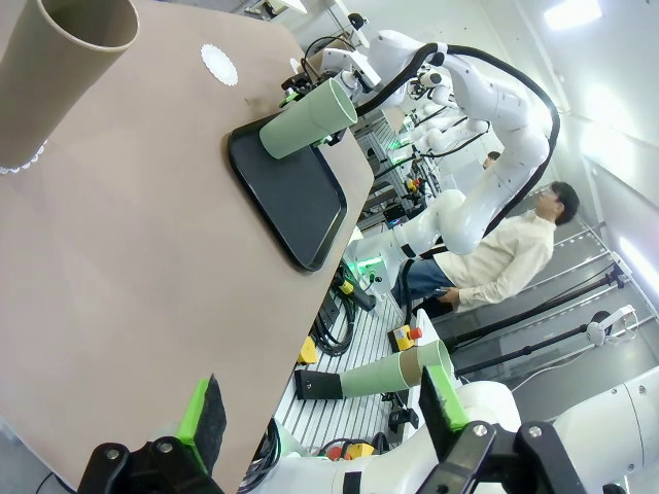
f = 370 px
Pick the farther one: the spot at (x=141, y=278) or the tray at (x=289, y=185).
The tray at (x=289, y=185).
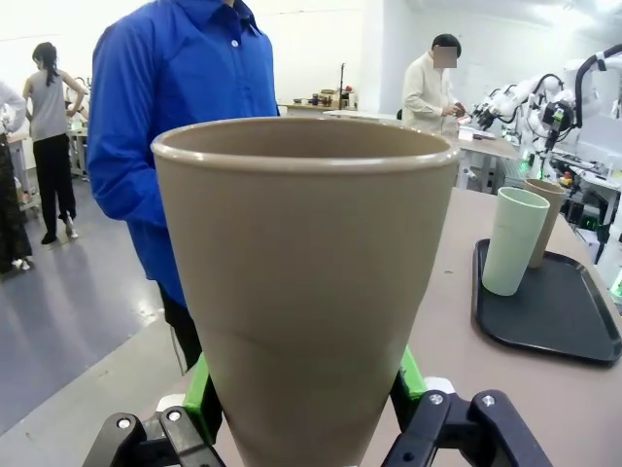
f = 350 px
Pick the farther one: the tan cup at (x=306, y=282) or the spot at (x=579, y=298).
The spot at (x=579, y=298).
